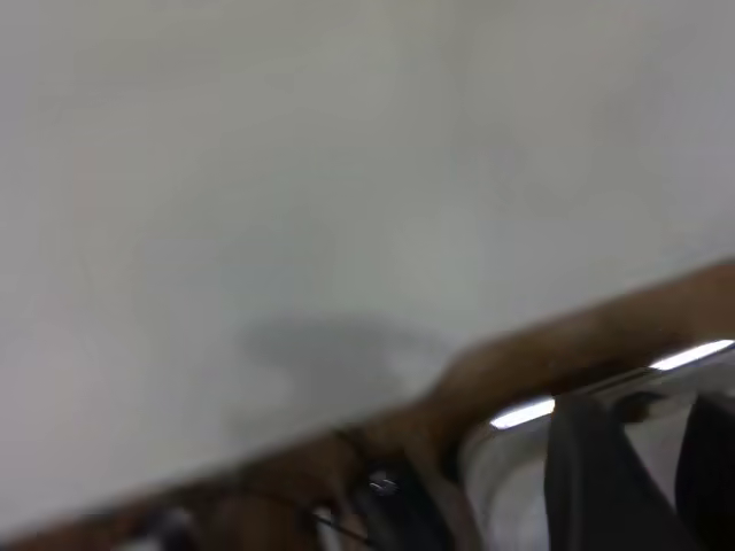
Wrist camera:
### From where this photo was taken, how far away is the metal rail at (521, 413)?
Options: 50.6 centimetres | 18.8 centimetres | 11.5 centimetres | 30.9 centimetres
50.6 centimetres

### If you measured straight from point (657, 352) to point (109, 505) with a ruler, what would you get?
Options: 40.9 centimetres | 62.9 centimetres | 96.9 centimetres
40.9 centimetres

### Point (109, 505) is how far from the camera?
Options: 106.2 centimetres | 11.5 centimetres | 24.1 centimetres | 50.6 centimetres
50.6 centimetres

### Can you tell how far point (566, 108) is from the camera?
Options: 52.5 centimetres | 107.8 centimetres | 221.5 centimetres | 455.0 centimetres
52.5 centimetres

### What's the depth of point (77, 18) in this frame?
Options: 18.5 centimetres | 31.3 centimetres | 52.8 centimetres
52.8 centimetres

